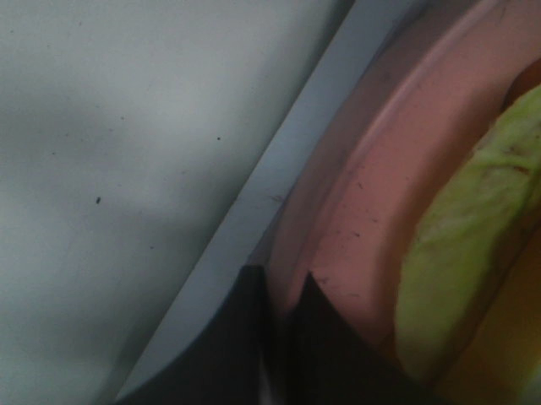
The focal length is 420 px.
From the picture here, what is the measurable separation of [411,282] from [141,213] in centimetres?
11.5

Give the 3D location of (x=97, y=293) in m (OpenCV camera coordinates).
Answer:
(-0.076, 0.047, 0.187)

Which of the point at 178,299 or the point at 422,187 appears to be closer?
the point at 422,187

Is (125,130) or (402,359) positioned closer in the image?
(402,359)

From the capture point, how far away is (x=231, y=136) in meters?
0.191

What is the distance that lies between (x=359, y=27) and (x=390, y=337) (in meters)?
0.111

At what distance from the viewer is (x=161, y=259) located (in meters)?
0.197

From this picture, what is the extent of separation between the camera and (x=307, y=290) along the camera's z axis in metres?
0.099

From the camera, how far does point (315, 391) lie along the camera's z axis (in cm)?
6.4

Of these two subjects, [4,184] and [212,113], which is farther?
[212,113]

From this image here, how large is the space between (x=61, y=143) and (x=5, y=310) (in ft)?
0.238

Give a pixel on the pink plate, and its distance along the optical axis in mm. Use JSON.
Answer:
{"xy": [372, 194], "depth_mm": 113}

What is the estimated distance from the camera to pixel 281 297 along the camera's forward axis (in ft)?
0.331

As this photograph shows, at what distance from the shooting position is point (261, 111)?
0.194 meters

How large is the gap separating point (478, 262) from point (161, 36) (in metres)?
0.133

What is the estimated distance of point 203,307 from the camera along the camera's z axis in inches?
6.69

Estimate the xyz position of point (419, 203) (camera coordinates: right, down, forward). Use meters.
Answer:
(0.042, 0.005, 0.119)

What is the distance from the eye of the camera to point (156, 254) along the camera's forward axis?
195mm
